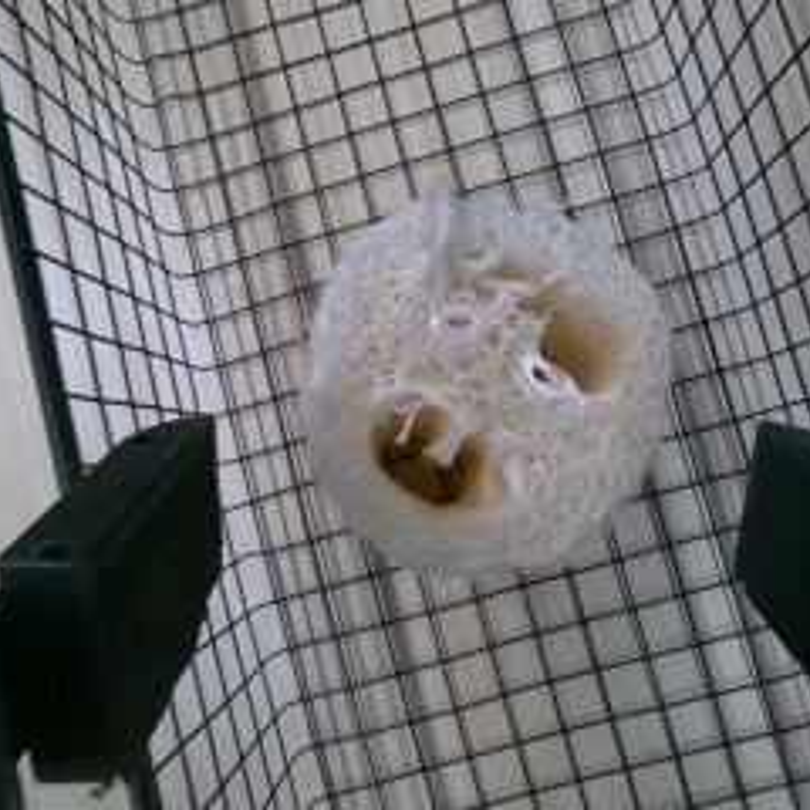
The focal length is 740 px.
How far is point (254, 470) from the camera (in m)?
0.201
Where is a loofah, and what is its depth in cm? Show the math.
Pixel: (484, 389)
Edge pixels: (454, 571), (514, 211)
Size in the image = √((514 − 454)² + (571 − 211)²) = 365 px
Actual size ≈ 5.8 cm
Depth = focal length × actual size ÷ size in the image = 740 × 5.8 ÷ 365 = 11.8 cm
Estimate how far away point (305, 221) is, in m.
0.205
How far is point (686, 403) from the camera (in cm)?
19.4
